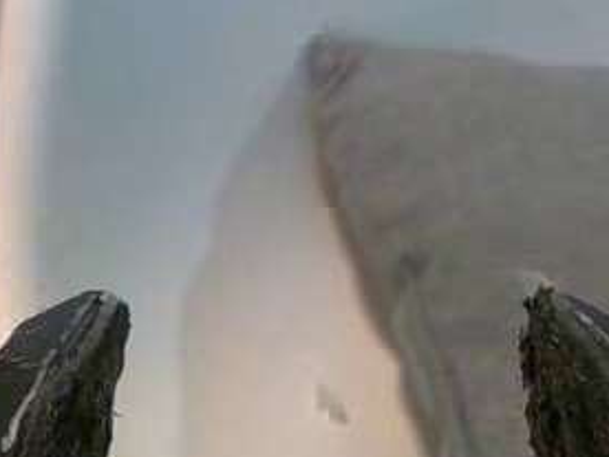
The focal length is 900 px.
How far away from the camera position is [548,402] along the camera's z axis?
110mm

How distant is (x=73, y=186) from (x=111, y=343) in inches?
7.43

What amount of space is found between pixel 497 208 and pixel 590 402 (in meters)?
0.207

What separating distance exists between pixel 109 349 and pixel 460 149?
0.767 feet

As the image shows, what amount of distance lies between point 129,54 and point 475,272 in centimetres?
13.0

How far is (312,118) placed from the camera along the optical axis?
351 millimetres

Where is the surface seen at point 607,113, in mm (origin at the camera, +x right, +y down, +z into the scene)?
(104, -40, 323)

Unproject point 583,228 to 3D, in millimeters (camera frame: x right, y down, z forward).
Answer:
(84, -1, 286)

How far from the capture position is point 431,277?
0.998 ft

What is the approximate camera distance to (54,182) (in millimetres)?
274

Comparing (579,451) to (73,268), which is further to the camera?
(73,268)

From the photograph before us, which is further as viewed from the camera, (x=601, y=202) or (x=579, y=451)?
(x=601, y=202)

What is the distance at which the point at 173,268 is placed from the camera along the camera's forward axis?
31.6 cm

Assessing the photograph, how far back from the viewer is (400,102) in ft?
1.109

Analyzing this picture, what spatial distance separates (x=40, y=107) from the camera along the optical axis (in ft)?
0.859

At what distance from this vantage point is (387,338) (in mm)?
379

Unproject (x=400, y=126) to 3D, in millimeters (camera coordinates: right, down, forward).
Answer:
(34, -37, 333)

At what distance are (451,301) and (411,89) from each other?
0.286 feet

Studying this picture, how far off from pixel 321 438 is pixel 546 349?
25.2 cm

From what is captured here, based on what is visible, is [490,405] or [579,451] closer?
[579,451]

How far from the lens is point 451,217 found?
307 mm
